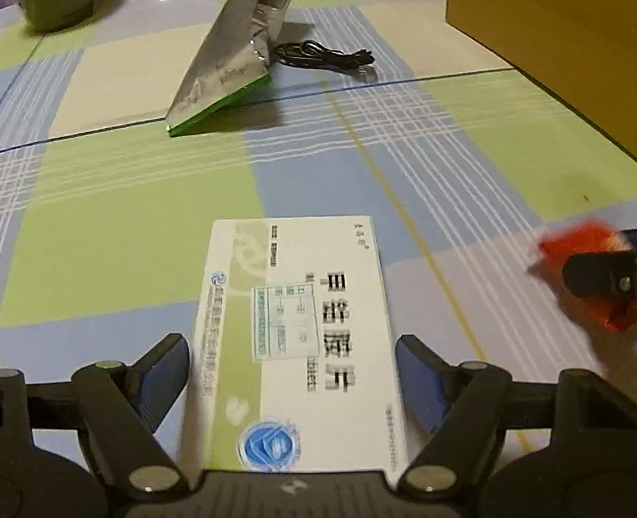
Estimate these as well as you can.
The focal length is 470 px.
What's the 3D distance the point at (269, 163) to the counter near (113, 206)? Report lengths in cm.
Just about 9.6 cm.
Is the distance from the camera to the counter near (113, 206) smaller than the distance from the camera to the point at (94, 139)? (yes/no)
Yes.
What's the depth to the foil pouch near (233, 63)? Report lengths in cm.
I'd say 28.1 cm.
what depth is the point at (615, 343) at
Report lengths in cm.
About 18.8 cm from the camera.
